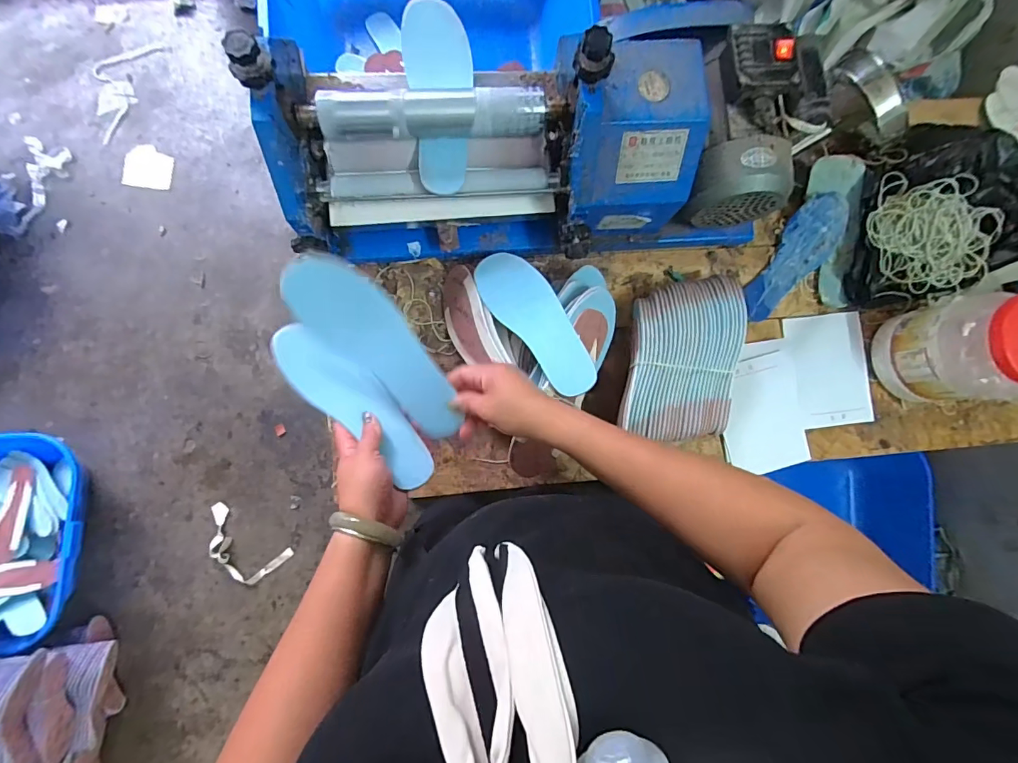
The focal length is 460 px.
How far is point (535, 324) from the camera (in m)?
0.599
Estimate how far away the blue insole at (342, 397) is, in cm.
50.6
